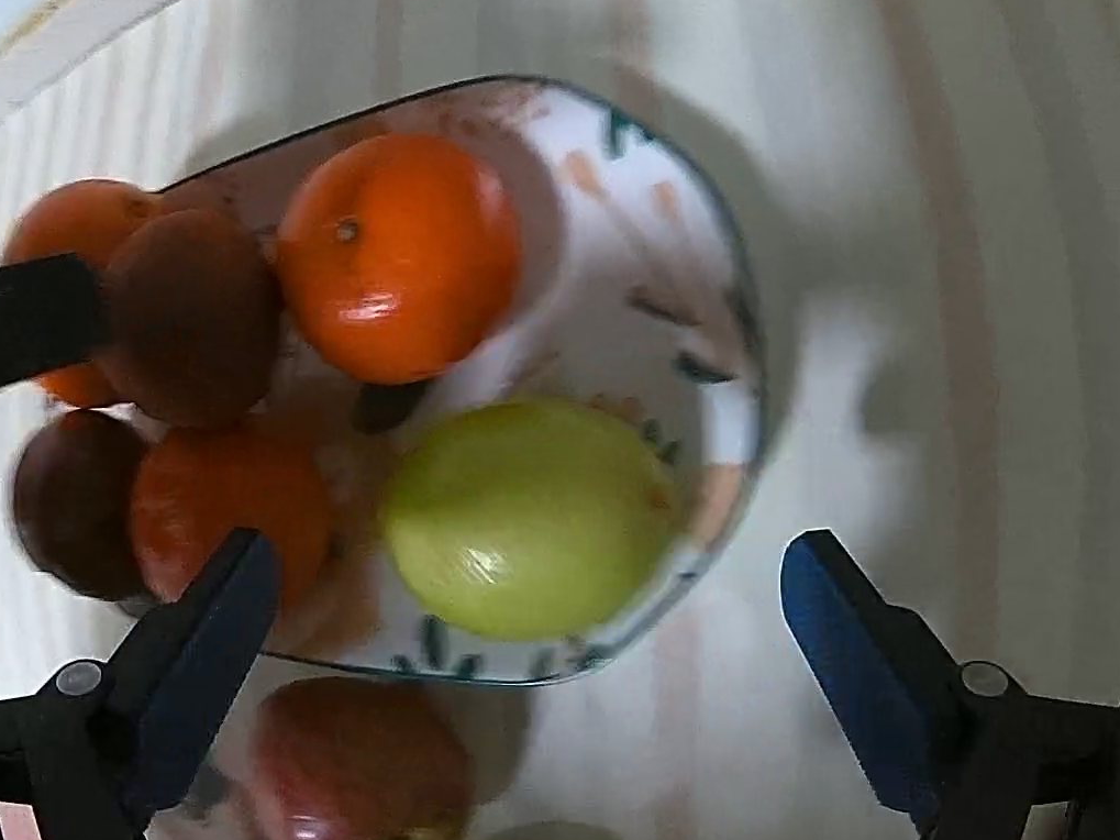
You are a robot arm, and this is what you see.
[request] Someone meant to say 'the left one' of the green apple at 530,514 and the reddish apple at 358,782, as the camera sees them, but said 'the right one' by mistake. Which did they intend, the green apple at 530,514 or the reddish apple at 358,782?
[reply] The reddish apple
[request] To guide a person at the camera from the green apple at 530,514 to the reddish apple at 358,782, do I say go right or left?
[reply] Left
